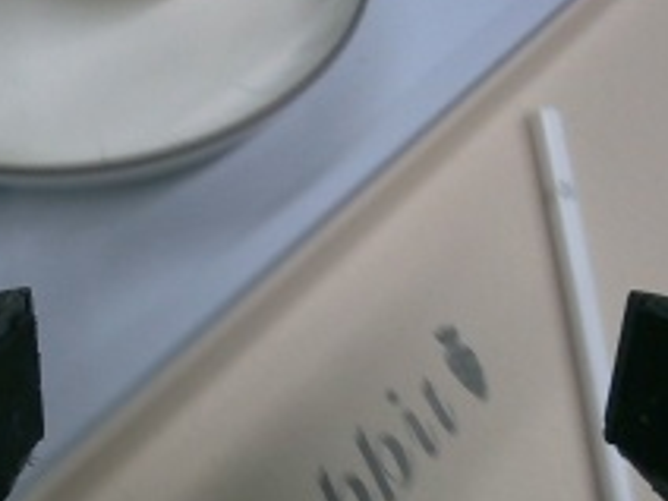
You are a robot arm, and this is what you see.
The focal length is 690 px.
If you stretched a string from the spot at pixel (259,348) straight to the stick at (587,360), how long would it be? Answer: about 8.7 centimeters
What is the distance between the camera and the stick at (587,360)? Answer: about 18.8 centimeters
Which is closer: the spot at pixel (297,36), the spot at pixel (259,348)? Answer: the spot at pixel (259,348)
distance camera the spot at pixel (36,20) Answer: about 20.5 centimeters
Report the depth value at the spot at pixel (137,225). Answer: about 18.7 centimeters
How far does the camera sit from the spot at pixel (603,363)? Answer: about 18.9 centimeters
